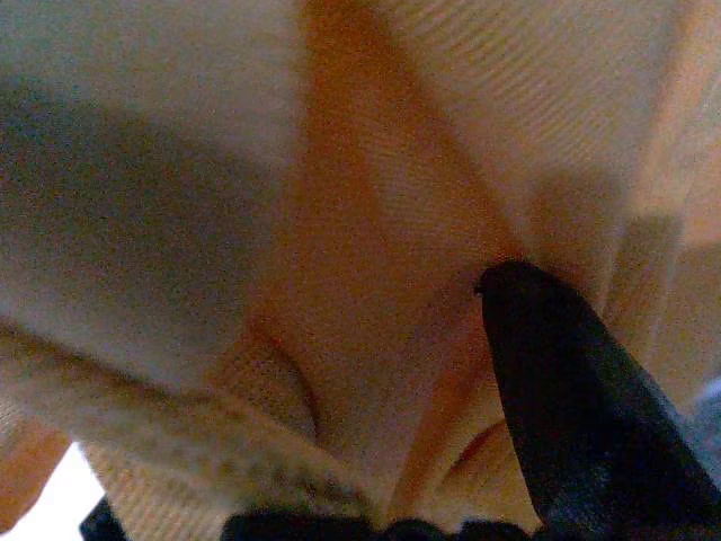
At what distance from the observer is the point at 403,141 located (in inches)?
2.72

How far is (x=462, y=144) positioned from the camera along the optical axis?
69 millimetres

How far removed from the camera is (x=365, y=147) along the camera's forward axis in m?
0.069

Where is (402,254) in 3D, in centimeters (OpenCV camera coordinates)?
(0.8, -0.2, 8.0)

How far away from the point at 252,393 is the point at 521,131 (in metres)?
0.057

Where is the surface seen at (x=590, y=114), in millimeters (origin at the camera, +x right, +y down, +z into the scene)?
(35, -23, 68)

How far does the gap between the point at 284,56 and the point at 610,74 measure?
0.049m

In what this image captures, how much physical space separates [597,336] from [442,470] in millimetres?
53

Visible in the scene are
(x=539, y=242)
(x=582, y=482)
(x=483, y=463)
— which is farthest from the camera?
(x=483, y=463)

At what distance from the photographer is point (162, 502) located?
0.069m

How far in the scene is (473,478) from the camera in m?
0.101

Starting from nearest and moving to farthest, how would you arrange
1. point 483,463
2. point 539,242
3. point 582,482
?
point 582,482, point 539,242, point 483,463

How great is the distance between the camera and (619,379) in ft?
0.208

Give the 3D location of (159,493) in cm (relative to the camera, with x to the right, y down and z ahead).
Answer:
(-3.0, 3.4, 6.9)

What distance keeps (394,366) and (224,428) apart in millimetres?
35

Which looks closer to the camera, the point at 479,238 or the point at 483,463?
the point at 479,238

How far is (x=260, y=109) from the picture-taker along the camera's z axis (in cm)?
7.1

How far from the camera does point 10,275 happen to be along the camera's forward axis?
62 millimetres

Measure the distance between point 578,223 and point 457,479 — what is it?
6.2 centimetres

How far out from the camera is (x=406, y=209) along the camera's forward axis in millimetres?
76

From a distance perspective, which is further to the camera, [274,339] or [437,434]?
[437,434]

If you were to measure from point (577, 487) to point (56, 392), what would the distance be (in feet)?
0.245

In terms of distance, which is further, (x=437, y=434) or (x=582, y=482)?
(x=437, y=434)
